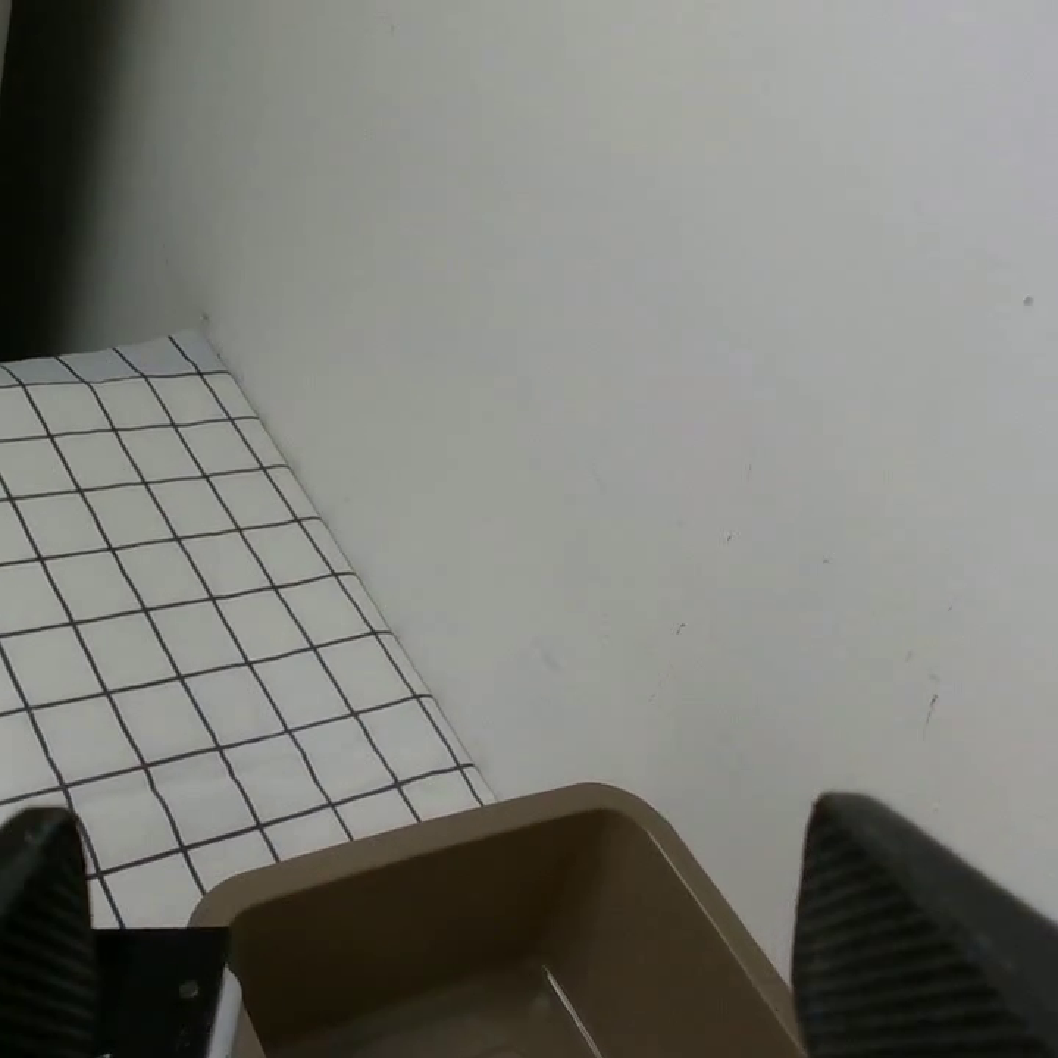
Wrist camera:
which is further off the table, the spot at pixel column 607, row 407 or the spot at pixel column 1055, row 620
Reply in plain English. It's the spot at pixel column 1055, row 620.
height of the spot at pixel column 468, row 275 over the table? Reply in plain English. It's 0.206 meters up.
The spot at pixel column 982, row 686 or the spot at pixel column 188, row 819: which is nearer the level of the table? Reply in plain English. It's the spot at pixel column 188, row 819.
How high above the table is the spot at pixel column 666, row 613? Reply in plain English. It's 0.169 meters up.
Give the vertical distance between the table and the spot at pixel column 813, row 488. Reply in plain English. It's 0.265 meters up.
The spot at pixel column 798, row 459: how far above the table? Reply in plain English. Its height is 0.269 meters.
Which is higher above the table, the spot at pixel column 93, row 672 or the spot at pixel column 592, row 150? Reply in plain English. It's the spot at pixel column 592, row 150.
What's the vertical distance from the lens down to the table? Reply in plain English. It's 0.515 meters up.
